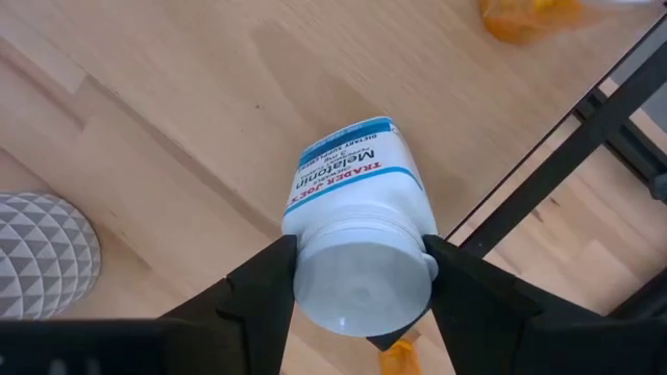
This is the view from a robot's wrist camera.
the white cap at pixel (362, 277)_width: 3.6 cm
